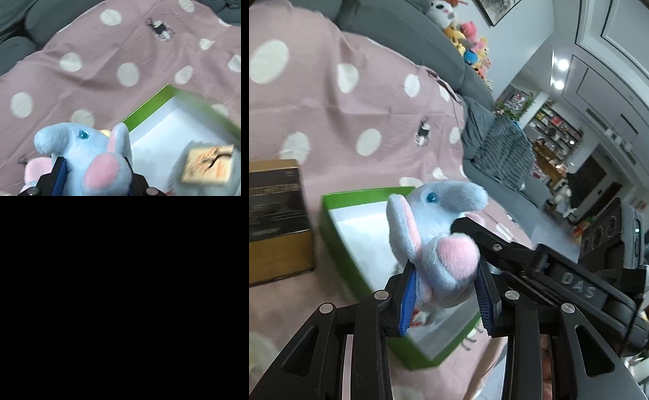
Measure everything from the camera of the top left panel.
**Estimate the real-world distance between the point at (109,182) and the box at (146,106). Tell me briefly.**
Around 26.4 cm, point to point.

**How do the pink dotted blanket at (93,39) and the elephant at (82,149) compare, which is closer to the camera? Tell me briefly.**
The elephant is nearer.

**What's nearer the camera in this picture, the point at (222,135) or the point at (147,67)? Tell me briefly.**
The point at (222,135) is nearer.

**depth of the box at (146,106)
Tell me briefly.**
It's roughly 33.1 cm from the lens.

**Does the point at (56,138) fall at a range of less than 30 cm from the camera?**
yes

